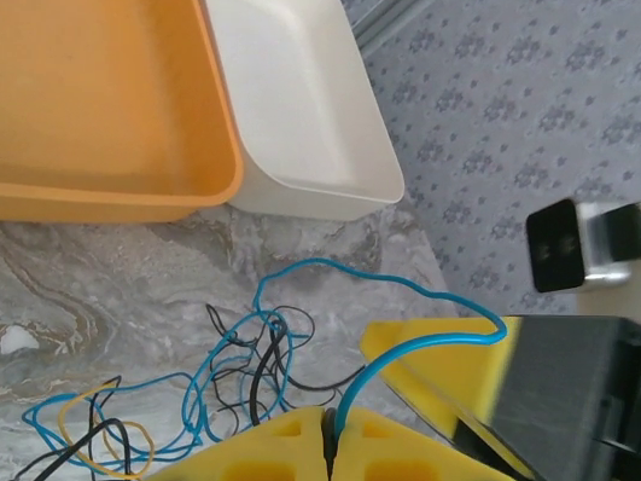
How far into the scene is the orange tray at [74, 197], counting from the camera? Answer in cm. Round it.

The orange tray at [74, 197] sits about 29cm away.

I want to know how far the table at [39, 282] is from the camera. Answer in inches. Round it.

It's 13in away.

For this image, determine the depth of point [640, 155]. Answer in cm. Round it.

It's roughly 62cm from the lens.

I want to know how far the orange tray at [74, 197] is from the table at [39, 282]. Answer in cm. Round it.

Around 8cm.

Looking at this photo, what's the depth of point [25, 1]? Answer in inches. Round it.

Point [25, 1] sits about 16in away.

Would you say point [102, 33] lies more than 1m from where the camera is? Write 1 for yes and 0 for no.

0

